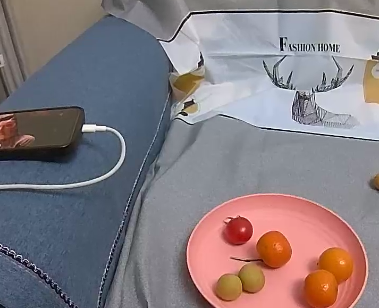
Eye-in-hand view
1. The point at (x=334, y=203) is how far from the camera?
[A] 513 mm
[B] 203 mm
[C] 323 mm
A
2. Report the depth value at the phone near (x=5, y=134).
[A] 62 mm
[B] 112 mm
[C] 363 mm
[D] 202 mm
C
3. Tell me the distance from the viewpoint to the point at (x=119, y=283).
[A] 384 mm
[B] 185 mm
A
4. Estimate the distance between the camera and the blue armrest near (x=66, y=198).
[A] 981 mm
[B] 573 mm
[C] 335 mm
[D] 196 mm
C
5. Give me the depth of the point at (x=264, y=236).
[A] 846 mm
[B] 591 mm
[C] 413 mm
C
